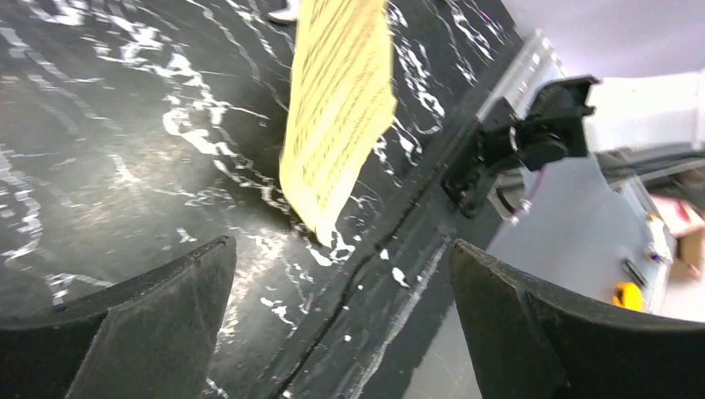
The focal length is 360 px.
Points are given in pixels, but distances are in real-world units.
<question>Please compute the straight-line distance between the point at (x=682, y=32) and the point at (x=462, y=118).</question>
<answer>about 332 mm</answer>
<question>I want to know how far the point at (x=73, y=41) is from the camera.</question>
<answer>about 279 mm</answer>
<question>In this picture, how far from the camera is the point at (x=462, y=118)?</question>
<answer>about 501 mm</answer>
<question>How far is the point at (x=682, y=32) from where the picture was taken?</question>
<answer>about 499 mm</answer>
